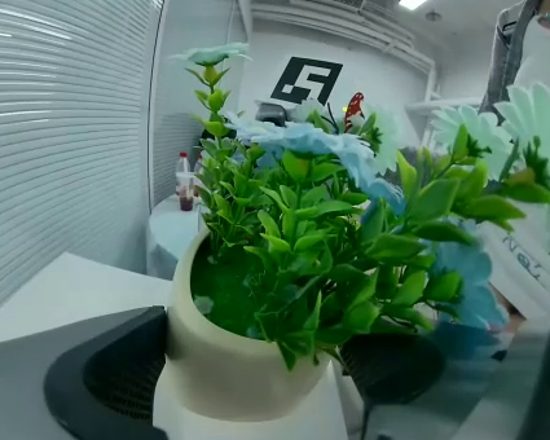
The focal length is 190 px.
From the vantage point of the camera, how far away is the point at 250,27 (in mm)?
2002

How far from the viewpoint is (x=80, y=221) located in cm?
43.4

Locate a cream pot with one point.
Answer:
[236, 356]

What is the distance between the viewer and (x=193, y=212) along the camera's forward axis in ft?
2.533

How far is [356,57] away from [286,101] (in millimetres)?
3598

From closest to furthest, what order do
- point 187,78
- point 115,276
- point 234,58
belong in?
point 115,276 < point 187,78 < point 234,58

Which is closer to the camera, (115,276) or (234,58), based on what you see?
(115,276)

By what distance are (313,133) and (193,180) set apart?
2.617 feet

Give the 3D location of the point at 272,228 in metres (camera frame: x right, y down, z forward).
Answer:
(-0.001, 0.003, 0.080)

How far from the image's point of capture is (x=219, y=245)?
0.345ft

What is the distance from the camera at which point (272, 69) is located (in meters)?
2.416

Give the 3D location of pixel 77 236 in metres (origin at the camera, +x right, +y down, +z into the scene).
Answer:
(-0.597, 0.058, 0.424)

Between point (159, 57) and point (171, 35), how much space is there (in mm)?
156

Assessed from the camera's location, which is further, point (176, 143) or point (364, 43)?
point (364, 43)

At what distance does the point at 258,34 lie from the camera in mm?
2198

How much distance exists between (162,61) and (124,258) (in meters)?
0.891

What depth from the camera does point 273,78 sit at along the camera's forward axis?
2.467 metres

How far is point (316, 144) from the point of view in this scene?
68 millimetres
